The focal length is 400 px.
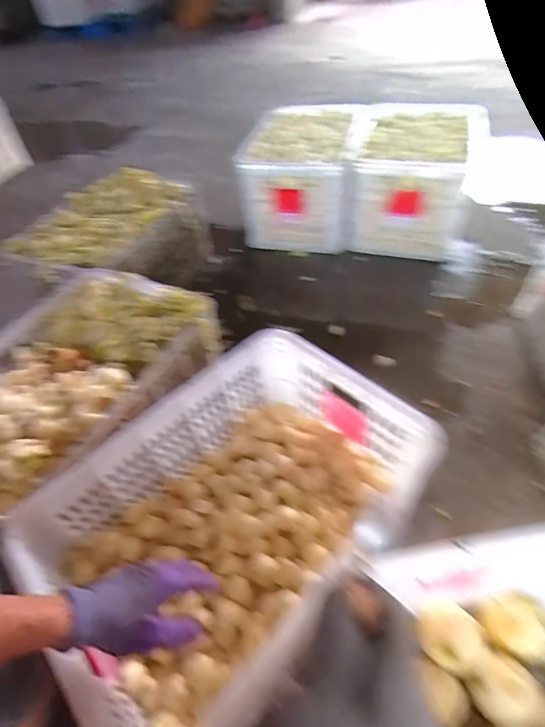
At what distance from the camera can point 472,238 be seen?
128.6 centimetres

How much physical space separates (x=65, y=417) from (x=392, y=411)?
53.5 cm

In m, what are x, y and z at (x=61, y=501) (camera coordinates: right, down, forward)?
(-0.297, 0.194, 0.558)

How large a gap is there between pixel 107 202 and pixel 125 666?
3.799 feet

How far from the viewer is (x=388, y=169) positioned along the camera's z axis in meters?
1.152

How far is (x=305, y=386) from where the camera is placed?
29.79 inches

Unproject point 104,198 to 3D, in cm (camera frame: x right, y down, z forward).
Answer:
(-50.9, -49.7, 119.8)

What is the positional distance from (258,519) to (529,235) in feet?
4.074

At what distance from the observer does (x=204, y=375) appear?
2.230ft

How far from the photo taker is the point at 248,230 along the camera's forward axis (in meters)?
1.390

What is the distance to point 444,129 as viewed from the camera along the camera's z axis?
1.291 meters

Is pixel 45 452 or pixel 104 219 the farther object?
pixel 104 219

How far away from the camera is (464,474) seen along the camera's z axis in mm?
833

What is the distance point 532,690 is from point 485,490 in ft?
1.074

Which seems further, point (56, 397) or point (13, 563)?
point (56, 397)

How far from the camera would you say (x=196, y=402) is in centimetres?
67.8

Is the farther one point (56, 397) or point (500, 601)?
point (56, 397)

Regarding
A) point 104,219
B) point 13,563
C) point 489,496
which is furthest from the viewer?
point 104,219

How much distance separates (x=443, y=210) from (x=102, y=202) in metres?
1.032

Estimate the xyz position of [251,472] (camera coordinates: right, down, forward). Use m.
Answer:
(-0.037, 0.194, 0.703)

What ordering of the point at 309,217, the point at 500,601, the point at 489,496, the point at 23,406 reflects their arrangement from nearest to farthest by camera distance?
the point at 500,601, the point at 23,406, the point at 489,496, the point at 309,217

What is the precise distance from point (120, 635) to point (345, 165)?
4.022ft

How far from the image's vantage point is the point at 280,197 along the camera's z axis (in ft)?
4.244
